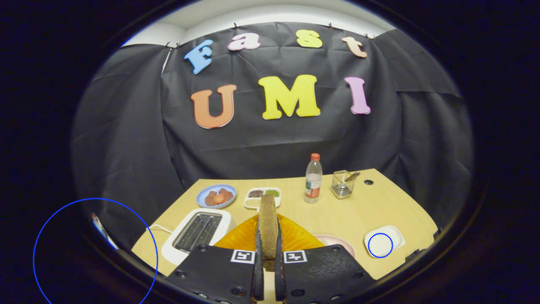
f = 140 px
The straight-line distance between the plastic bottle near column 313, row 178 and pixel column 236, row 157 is 52.0cm.
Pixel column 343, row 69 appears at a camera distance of 63.6cm.
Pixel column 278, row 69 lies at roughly 67.8cm from the camera.
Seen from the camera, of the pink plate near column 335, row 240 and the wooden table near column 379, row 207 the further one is the wooden table.
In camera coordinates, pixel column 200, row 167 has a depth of 84.3cm.
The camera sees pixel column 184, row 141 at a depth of 75.5cm.
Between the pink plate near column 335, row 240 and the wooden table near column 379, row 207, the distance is 28.9cm.
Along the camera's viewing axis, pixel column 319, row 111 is 75.3cm out.
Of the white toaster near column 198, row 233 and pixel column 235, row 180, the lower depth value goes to the white toaster near column 198, row 233.
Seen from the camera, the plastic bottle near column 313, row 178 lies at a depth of 47.5cm.
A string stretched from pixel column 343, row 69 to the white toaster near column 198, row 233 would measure 115.3cm.
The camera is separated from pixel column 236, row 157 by 82.3cm.
